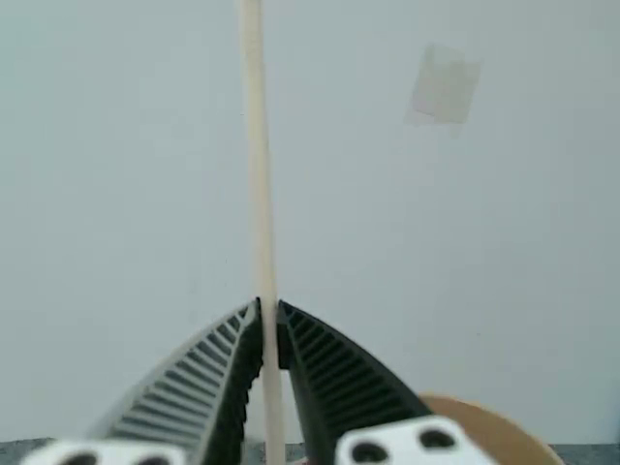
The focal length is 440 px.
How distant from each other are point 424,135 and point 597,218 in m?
0.190

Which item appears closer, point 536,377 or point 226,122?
point 226,122

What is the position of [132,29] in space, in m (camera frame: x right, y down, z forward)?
(-0.115, -0.135, 0.298)

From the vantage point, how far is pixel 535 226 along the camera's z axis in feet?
1.326

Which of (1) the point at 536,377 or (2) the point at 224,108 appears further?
(1) the point at 536,377

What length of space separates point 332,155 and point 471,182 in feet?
0.405

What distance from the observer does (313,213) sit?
0.373 metres

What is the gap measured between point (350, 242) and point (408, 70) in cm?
14.8

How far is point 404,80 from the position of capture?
0.341 m

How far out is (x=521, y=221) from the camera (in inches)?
15.76

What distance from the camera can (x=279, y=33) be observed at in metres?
0.318

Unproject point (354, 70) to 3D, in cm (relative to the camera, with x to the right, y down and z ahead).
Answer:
(3.9, -12.1, 33.6)

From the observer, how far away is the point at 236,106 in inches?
12.85

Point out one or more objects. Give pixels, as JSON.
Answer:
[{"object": "upright chopstick", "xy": [257, 145]}]

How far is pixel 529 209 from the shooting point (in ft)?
1.304

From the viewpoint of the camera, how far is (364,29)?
0.327 m

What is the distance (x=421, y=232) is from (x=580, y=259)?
6.38 inches
